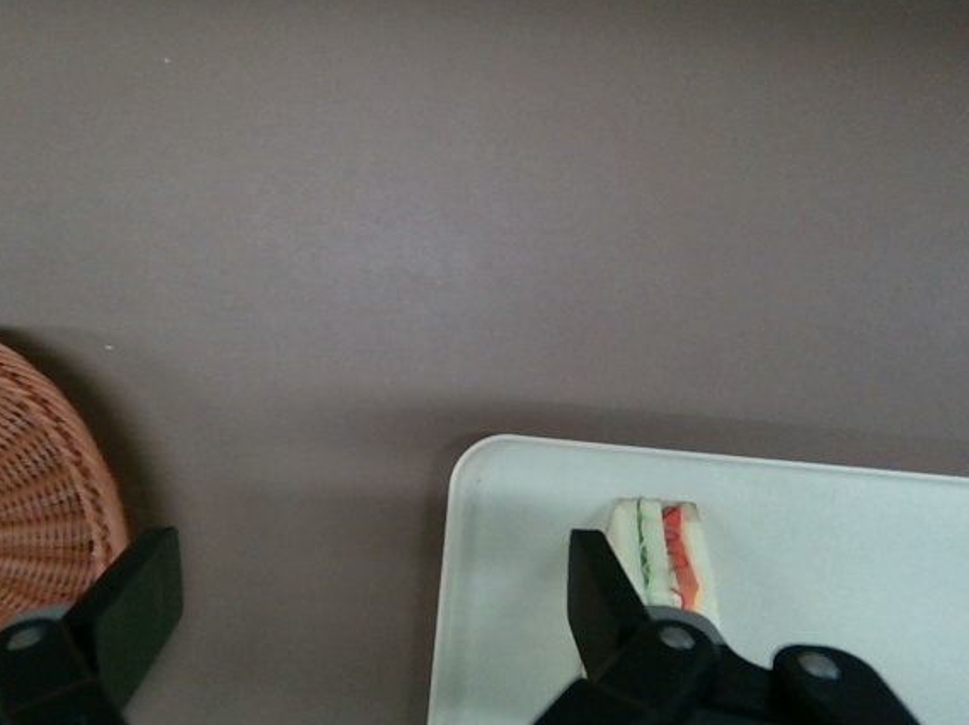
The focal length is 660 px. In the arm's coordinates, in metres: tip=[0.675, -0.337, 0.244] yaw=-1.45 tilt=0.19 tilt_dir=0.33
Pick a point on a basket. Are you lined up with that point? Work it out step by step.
Basket: pixel (2, 521)
Spot straight below the gripper: (423, 420)
Error right in the picture ≈ -0.255 m
Error up in the picture ≈ -0.058 m
Picture right, in the arm's axes = (cos(yaw), sin(yaw)) = (cos(-1.45), sin(-1.45)) = (0.121, -0.993)
Picture up, in the arm's axes = (-sin(yaw), cos(yaw)) = (0.993, 0.121)
Move = error right × picture right + error up × picture up = -0.255 × (0.121, -0.993) + (-0.058) × (0.993, 0.121) = (-0.088, 0.246) m
Goal = tip + move = (0.675, -0.337) + (-0.088, 0.246) = (0.587, -0.091) m
Distance to move = √((-0.088)² + 0.246²) = 0.261 m
Lined up (within 0.02 m)? 0.261 ≥ 0.02, so no
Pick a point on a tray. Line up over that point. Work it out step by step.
Tray: pixel (845, 559)
Spot straight below the gripper: (423, 420)
Error right in the picture ≈ 0.251 m
Error up in the picture ≈ -0.086 m
Picture right, in the arm's axes = (cos(yaw), sin(yaw)) = (cos(-1.45), sin(-1.45)) = (0.121, -0.993)
Picture up, in the arm's axes = (-sin(yaw), cos(yaw)) = (0.993, 0.121)
Move = error right × picture right + error up × picture up = 0.251 × (0.121, -0.993) + (-0.086) × (0.993, 0.121) = (-0.055, -0.260) m
Goal = tip + move = (0.675, -0.337) + (-0.055, -0.260) = (0.620, -0.597) m
Distance to move = √((-0.055)² + (-0.260)²) = 0.266 m
Lined up before moving (within 0.02 m)? 0.266 ≥ 0.02, so no
